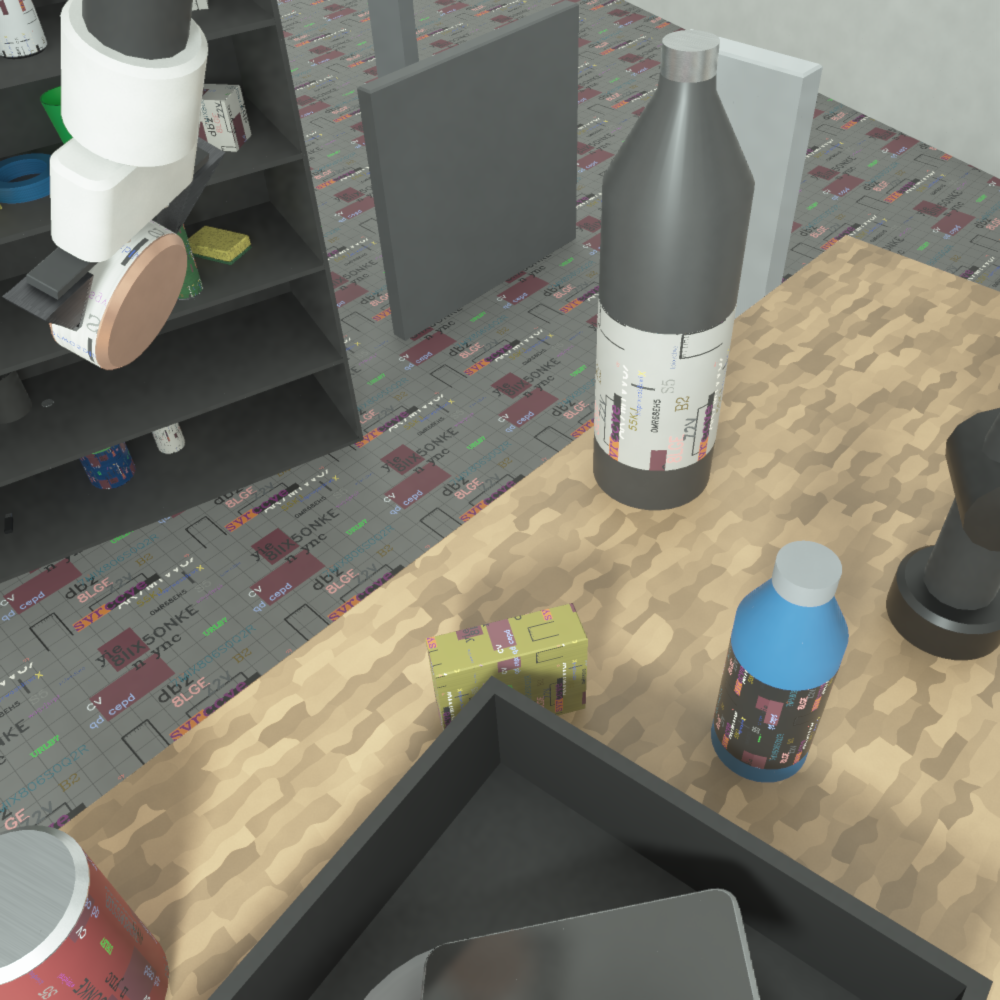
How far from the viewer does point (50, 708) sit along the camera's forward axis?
151.8 centimetres

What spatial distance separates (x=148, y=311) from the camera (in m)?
0.534

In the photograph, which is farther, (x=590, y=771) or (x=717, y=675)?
(x=717, y=675)

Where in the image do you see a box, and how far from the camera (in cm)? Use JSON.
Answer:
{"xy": [514, 659], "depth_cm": 52.1}

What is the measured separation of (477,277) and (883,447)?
1628 millimetres

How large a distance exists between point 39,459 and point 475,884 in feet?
4.563

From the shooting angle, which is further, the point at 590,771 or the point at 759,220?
the point at 759,220

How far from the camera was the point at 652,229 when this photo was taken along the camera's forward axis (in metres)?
0.534

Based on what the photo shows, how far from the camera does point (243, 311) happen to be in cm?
191.3

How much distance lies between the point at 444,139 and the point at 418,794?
5.676 feet

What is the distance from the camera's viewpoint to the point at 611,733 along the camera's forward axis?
56.4 centimetres

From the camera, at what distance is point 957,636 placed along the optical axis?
569 millimetres

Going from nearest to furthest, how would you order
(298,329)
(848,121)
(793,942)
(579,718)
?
(793,942)
(579,718)
(298,329)
(848,121)

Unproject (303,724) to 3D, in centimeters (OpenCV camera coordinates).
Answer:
(-12.0, 13.7, 57.8)

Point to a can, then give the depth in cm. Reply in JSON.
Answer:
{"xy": [129, 299], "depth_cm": 49.9}

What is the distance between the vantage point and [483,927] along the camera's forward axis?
0.486 metres

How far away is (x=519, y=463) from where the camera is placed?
1869 millimetres

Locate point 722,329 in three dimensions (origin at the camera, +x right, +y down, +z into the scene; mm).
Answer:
(139, -106, 593)

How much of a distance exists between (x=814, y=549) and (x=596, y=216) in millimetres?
2219
